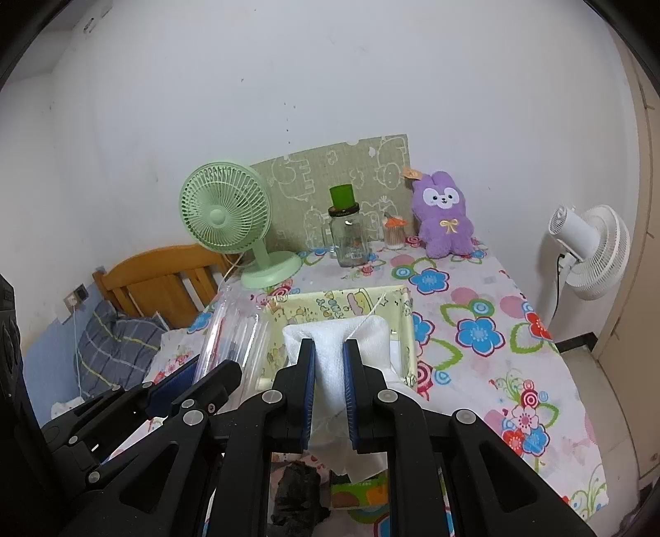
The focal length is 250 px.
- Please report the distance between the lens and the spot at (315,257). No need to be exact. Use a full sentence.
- In camera coordinates, the spot at (315,257) has a depth of 28 inches.
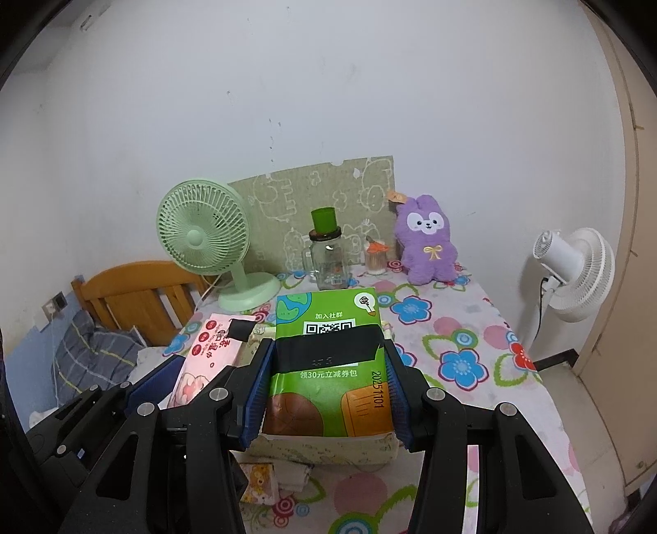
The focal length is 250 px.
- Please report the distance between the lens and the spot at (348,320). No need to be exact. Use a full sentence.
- In camera coordinates, the spot at (348,320) has a depth of 4 inches.
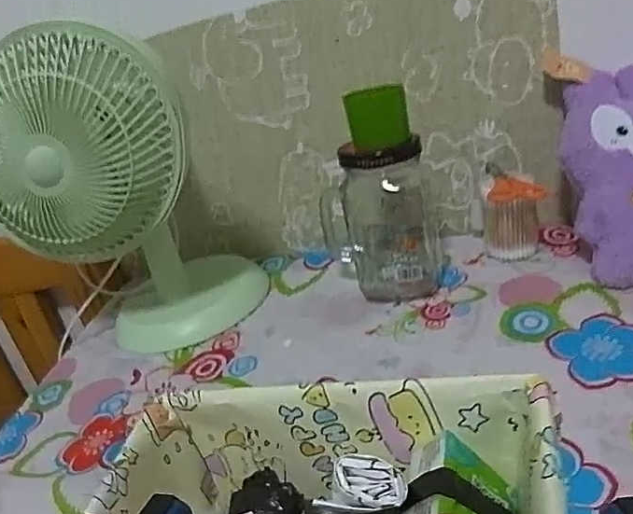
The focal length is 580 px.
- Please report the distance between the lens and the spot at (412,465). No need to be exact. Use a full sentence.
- In camera coordinates, the spot at (412,465) has a depth of 10 inches.
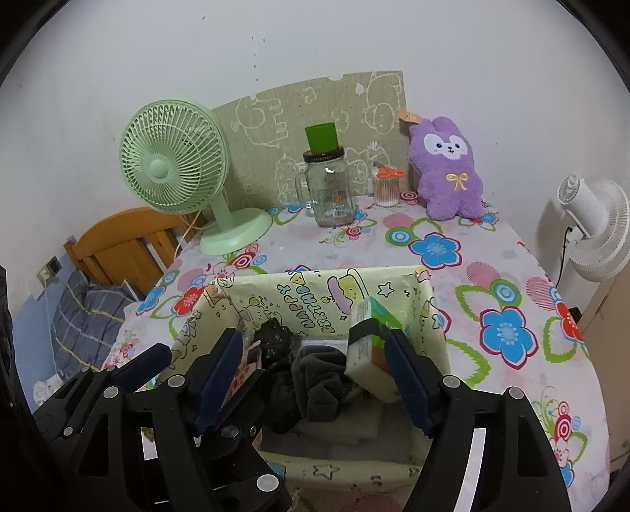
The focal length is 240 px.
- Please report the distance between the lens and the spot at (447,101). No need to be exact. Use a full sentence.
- In camera coordinates, the spot at (447,101) has a depth of 15 inches.
